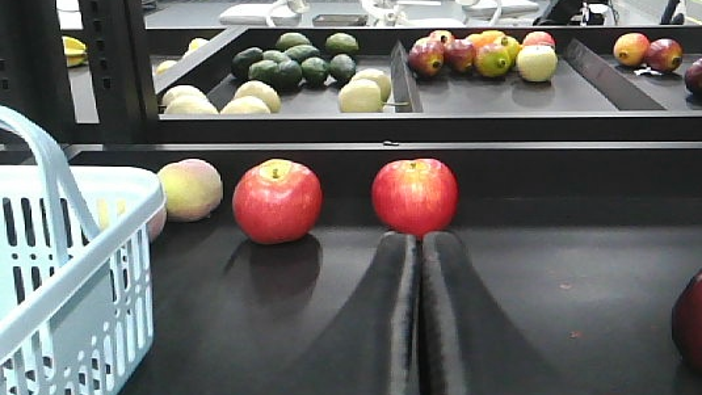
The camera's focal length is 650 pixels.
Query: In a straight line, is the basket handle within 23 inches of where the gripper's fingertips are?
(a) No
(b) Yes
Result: (b) Yes
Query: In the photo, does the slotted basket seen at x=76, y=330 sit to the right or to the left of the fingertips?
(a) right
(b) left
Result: (b) left
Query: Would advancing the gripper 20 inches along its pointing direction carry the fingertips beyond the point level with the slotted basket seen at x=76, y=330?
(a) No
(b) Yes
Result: (b) Yes
